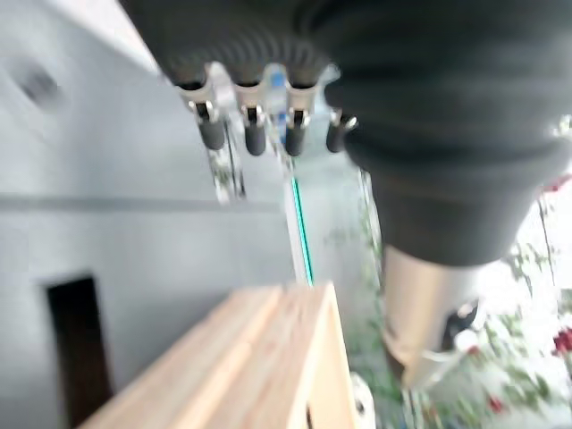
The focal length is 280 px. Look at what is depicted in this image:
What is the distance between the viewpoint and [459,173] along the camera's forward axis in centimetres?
6.1

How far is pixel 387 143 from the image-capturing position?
68 millimetres

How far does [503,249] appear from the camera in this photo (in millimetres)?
75

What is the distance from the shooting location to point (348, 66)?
6.3 centimetres

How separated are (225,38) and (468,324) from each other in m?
0.115

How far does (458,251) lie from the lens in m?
0.076

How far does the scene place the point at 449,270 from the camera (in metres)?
0.081

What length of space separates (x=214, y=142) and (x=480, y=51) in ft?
0.450

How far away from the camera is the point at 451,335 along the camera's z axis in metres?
0.098

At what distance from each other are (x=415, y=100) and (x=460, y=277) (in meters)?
0.053

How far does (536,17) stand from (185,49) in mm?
82

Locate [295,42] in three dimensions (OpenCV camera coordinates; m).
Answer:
(0.001, -0.048, 0.072)

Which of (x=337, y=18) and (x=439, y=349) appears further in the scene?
(x=439, y=349)

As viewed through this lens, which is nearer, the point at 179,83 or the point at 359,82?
the point at 359,82

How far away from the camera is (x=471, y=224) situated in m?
0.070

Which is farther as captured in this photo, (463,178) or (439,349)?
(439,349)

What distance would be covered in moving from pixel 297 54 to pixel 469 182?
0.190 feet

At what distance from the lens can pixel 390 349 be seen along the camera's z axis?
117 millimetres

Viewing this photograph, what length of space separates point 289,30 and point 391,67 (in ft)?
0.091

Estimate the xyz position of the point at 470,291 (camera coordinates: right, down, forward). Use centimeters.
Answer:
(5.4, 1.9, 8.5)

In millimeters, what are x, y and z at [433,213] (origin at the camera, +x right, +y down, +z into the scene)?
(36, -4, 71)
